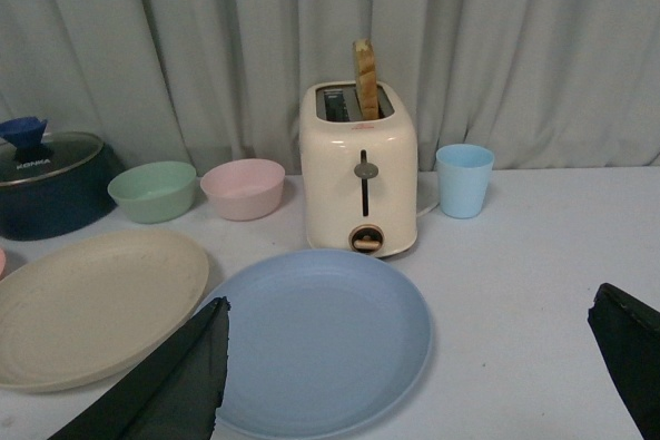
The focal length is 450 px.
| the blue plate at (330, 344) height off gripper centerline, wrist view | 260mm down |
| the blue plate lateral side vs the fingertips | Left |
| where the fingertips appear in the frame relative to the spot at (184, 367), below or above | Above |
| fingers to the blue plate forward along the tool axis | 220mm |
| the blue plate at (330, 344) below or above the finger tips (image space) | Below |
